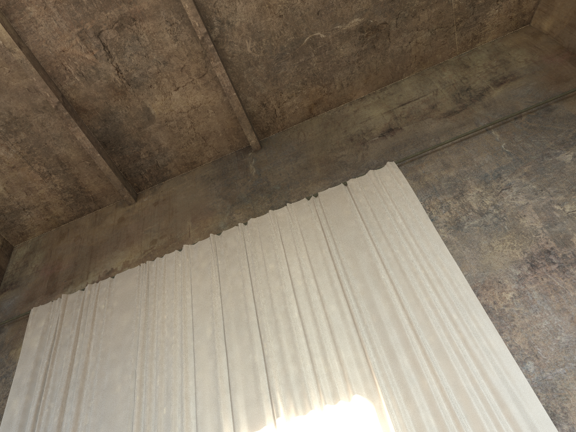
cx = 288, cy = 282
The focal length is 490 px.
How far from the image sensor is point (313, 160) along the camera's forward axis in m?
10.1

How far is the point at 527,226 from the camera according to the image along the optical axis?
7184 millimetres

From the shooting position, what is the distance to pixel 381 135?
9.87m

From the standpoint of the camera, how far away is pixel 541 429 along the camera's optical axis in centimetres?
526

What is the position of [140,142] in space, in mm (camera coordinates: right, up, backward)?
(-3264, 3101, -10929)

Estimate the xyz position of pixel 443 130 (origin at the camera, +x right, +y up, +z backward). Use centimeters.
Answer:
(292, 285, -927)

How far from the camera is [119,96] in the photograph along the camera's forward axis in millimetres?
10155

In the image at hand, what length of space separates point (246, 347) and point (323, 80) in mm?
6383

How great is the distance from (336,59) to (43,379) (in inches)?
331

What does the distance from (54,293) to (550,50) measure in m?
11.1

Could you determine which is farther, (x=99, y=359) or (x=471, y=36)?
(x=471, y=36)

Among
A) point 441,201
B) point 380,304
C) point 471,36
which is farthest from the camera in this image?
point 471,36

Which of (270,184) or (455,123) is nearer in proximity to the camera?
(455,123)

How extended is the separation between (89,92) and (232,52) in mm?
3012

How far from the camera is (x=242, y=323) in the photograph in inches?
304

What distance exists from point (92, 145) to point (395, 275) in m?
7.06

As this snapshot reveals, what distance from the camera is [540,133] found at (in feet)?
27.3

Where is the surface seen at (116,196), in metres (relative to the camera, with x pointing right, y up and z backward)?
(-4.09, 2.07, -11.76)

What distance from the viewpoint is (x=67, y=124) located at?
999cm

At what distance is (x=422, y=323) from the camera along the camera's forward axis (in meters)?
6.60

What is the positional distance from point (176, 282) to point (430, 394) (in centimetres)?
498

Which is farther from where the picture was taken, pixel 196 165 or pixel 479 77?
pixel 196 165

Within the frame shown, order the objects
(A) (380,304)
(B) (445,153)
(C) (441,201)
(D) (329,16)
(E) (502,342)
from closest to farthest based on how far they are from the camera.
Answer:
(E) (502,342) → (A) (380,304) → (C) (441,201) → (B) (445,153) → (D) (329,16)
